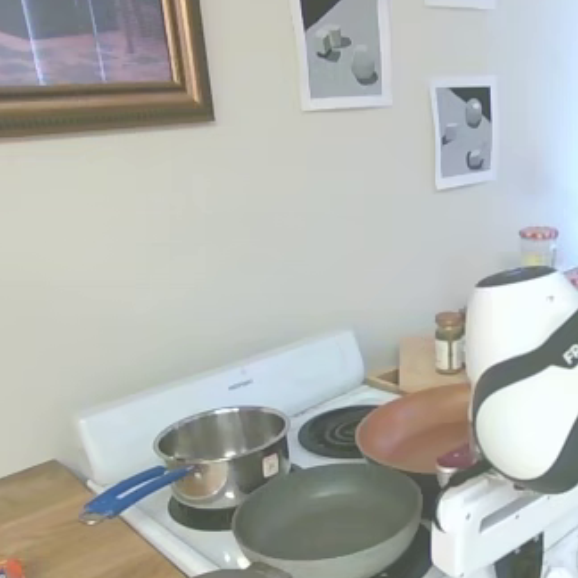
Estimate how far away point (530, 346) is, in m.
0.560
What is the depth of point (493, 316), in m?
0.562
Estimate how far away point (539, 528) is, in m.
0.662
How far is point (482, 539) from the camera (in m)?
0.613
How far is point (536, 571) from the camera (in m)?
0.688
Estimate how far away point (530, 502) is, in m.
0.643
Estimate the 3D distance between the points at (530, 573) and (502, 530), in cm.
8.7
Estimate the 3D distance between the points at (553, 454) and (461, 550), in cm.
17.7
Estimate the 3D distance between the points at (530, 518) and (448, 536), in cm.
9.6
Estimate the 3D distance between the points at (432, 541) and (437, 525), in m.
0.019
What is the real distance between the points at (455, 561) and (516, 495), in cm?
8.3
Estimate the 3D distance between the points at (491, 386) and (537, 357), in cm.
4.2
